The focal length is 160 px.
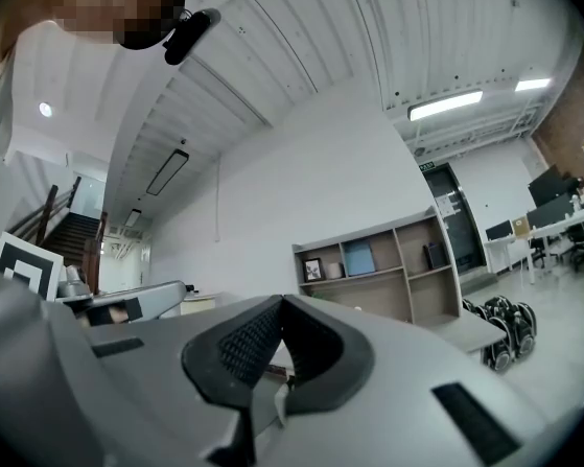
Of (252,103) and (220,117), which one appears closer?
(252,103)

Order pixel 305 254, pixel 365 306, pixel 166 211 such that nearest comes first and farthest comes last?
pixel 365 306 < pixel 305 254 < pixel 166 211

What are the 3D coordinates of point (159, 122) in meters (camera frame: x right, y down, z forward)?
(-1.573, -1.289, 1.231)

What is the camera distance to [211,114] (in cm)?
137.4

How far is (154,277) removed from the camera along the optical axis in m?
2.721

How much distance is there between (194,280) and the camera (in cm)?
182.1

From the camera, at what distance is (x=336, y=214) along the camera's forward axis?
3.502 feet

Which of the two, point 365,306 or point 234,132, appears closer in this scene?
point 365,306

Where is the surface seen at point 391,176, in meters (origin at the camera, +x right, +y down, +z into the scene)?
(0.668, -0.371, 0.916)

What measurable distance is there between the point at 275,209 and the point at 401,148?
109.0cm

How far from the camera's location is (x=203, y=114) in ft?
4.396

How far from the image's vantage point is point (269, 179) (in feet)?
4.680

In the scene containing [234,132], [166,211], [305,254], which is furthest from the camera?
[166,211]

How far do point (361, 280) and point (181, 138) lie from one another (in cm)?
249.0

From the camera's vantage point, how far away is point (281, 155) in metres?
1.401

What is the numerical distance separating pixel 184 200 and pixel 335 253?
2665mm

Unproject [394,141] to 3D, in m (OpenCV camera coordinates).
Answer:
(0.753, -0.647, 0.918)

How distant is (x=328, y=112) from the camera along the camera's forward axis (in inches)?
48.03

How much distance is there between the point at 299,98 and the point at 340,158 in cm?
101.0

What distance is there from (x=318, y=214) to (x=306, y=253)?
0.962 feet

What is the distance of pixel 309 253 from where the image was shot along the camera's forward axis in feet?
3.680

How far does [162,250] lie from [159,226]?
0.763 meters

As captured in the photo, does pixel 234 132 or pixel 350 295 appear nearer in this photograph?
pixel 350 295
